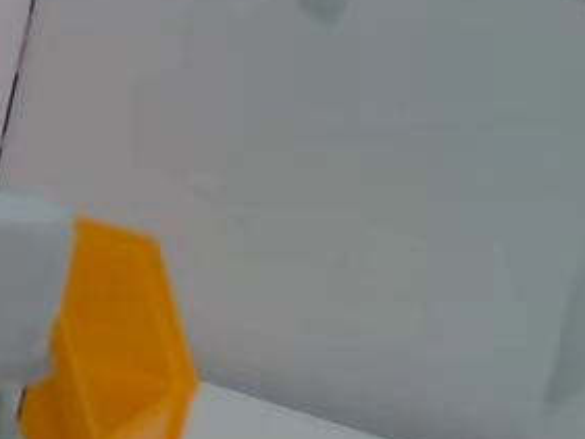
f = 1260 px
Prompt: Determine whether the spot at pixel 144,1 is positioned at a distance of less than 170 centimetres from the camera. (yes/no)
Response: Yes

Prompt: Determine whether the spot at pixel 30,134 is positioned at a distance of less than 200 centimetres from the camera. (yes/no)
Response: Yes

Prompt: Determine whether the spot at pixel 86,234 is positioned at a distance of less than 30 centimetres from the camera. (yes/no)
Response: No

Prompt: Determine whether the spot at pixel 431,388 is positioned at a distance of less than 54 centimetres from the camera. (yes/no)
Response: No

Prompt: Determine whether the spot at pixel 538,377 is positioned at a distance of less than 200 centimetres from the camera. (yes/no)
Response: Yes

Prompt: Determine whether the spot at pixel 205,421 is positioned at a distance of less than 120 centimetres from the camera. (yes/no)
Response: Yes

